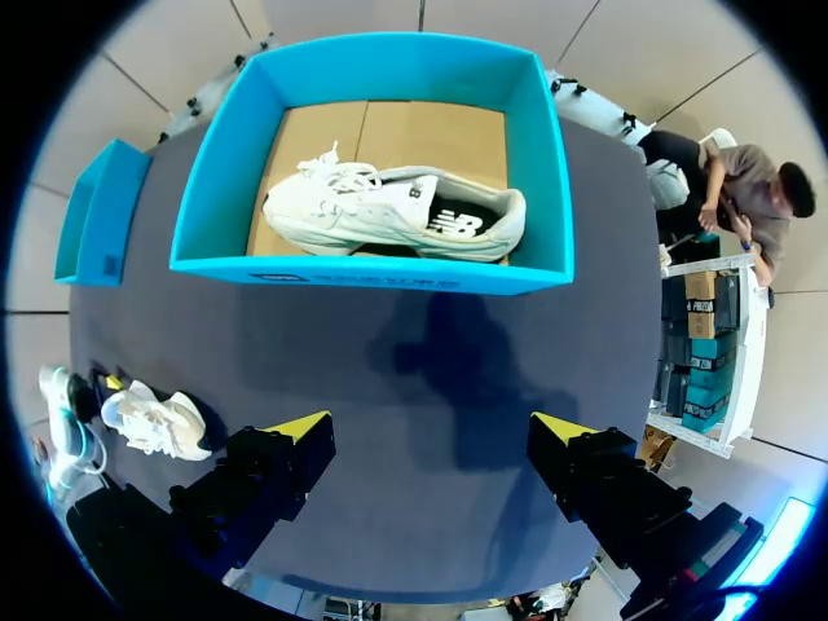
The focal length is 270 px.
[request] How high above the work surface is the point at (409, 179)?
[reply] Its height is 4.0 inches.
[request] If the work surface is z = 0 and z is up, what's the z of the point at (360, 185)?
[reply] Its height is 3.9 inches.
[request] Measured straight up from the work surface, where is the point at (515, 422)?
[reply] It's 0.0 inches up.
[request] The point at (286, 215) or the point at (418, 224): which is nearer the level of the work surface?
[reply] It's the point at (286, 215).
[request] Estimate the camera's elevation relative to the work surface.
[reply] The camera is at 13.0 inches.
